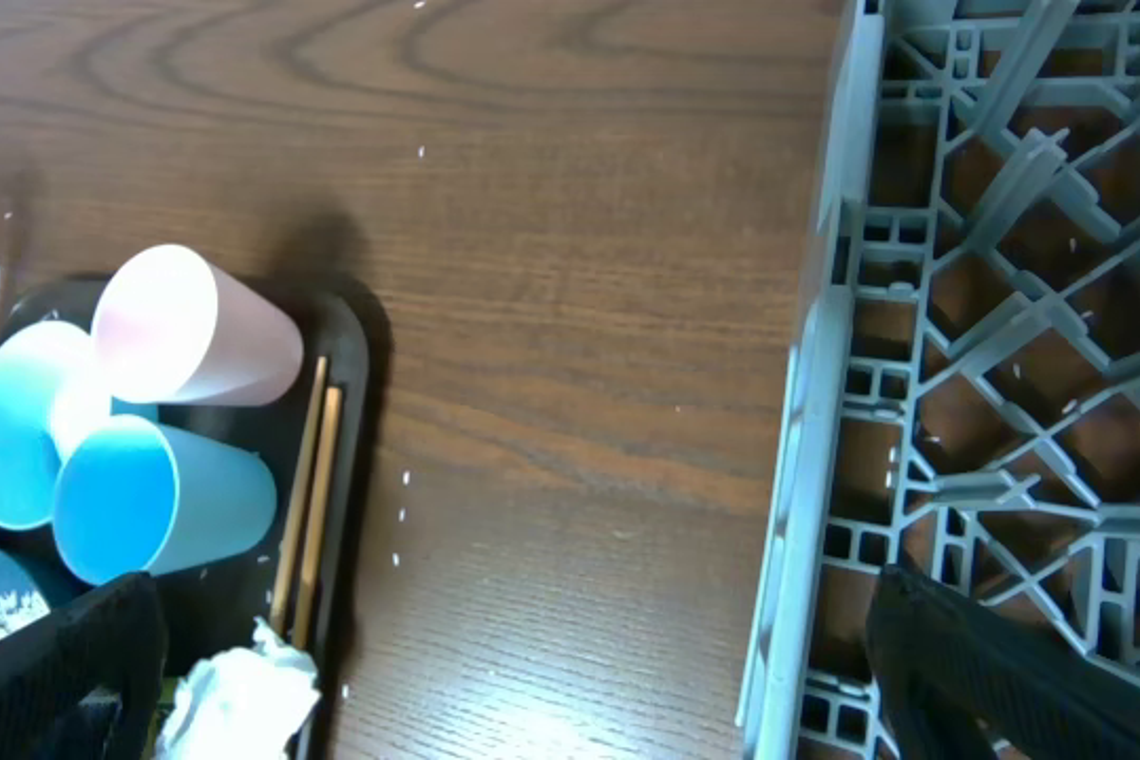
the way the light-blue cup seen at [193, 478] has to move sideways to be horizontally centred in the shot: right.
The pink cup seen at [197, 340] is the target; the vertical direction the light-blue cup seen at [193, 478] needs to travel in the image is up.
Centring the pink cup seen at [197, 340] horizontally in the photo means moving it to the right.
